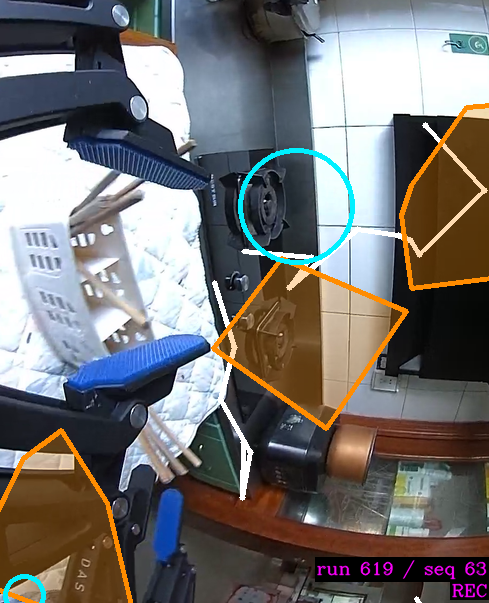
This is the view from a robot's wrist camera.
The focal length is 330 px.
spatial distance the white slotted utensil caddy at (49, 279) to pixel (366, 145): 36.9 in.
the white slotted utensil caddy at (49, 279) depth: 10.9 in.
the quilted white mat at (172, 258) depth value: 22.3 in.
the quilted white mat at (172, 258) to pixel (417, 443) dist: 48.4 in.
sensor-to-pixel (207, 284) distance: 28.5 in.
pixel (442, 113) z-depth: 28.4 in.
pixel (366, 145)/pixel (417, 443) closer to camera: Pixel (366, 145).
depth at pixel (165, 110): 18.8 in.
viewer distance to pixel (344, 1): 26.4 in.
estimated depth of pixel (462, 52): 23.5 in.
